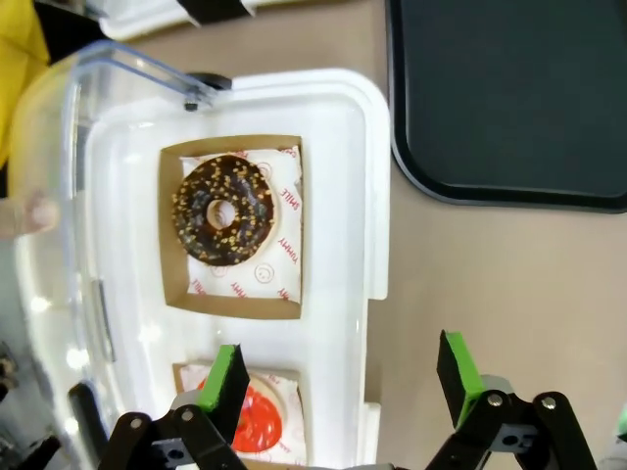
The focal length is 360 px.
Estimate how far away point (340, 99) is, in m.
0.27
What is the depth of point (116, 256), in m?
0.34
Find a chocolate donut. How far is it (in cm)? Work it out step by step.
Pixel: (223, 210)
Edge pixels: (199, 164), (247, 259)
Span in pixels = sqrt((247 - 199)**2 + (259 - 164)**2) = 106 px
Actual span ~ 8.8 cm
Distance = focal length * actual span / span in pixels = 360 * 8.8 / 106 = 29.9 cm
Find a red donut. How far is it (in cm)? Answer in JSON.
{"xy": [257, 422], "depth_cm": 29.6}
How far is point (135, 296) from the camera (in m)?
0.34
